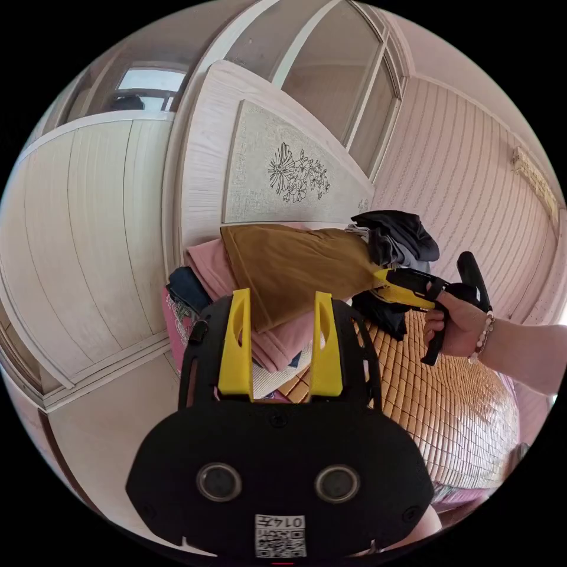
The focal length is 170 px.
Prompt: distance from camera to the point at (292, 308)?
[a] 12.9 cm
[b] 35.4 cm
[c] 58.8 cm
[d] 21.4 cm
Response: [d] 21.4 cm

Prompt: Now find how far the point at (292, 308) is from the point at (267, 385).
[a] 7.8 cm
[b] 18.1 cm
[c] 11.9 cm
Response: [c] 11.9 cm

Prompt: Tell me which of the point at (276, 187) and the point at (210, 164) sits nearer to the lens.
[a] the point at (276, 187)
[b] the point at (210, 164)
Response: [b] the point at (210, 164)

